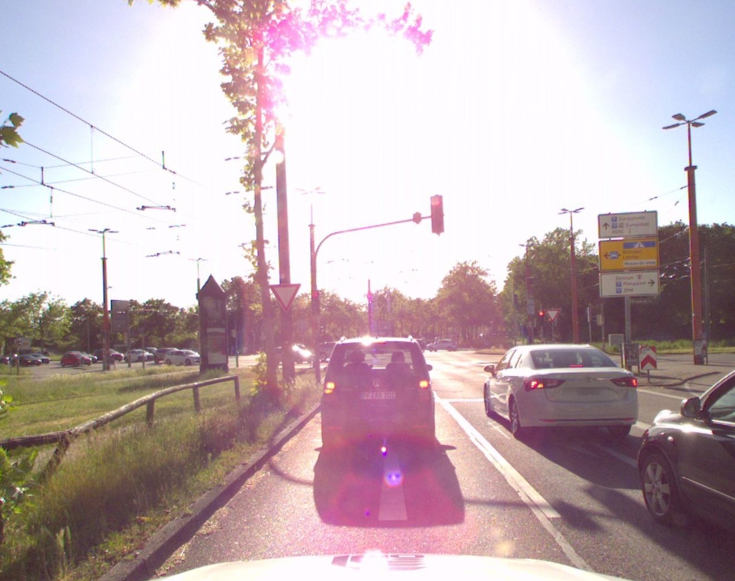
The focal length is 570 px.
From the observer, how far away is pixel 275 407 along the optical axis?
1180 cm

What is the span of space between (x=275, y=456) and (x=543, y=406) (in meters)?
3.87

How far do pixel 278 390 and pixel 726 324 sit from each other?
224 feet

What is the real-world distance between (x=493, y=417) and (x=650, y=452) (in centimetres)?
642

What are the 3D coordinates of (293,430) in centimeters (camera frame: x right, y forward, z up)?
(-125, 940, -234)

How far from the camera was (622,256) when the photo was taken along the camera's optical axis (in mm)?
22299

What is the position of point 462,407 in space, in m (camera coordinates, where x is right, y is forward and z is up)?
(2.17, 12.79, -2.66)

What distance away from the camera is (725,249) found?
60.4 m

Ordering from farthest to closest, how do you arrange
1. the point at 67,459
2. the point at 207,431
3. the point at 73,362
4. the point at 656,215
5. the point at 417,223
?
1. the point at 73,362
2. the point at 656,215
3. the point at 417,223
4. the point at 207,431
5. the point at 67,459

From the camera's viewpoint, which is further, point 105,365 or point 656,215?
point 105,365

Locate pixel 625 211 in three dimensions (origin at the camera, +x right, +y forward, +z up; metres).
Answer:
(10.16, 22.65, 3.04)

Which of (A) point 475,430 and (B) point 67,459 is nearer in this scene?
(B) point 67,459

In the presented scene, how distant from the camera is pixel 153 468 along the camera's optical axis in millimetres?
5974

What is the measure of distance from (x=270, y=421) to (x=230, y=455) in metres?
2.89

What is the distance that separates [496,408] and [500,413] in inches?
21.2

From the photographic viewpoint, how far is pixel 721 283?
59.3 meters

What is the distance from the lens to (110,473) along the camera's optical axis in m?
5.27

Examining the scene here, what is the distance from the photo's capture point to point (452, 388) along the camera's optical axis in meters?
18.5

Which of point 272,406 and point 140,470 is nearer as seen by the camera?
point 140,470

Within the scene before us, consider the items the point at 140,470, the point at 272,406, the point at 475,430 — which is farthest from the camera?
the point at 272,406

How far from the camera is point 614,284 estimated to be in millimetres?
22255

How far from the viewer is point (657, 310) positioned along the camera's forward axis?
214 ft

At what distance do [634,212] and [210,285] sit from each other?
819 inches
